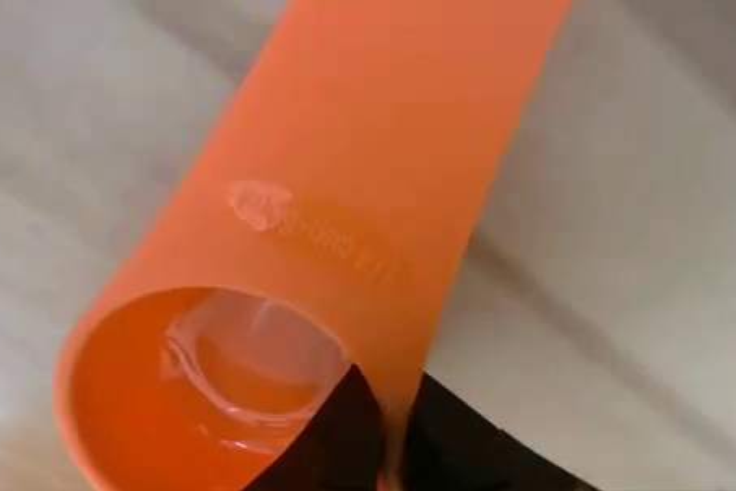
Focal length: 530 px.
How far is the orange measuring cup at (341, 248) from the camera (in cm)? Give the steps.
True span ≈ 4.6 cm
Edges: (180, 186), (449, 290)
Span in the image = √((449 - 180)² + (290 - 186)²) = 288 px
Depth = focal length · true span / span in the image = 530 · 4.6 / 288 = 8.5 cm
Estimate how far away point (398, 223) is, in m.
0.081
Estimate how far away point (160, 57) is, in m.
0.085
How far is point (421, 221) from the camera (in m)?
0.082
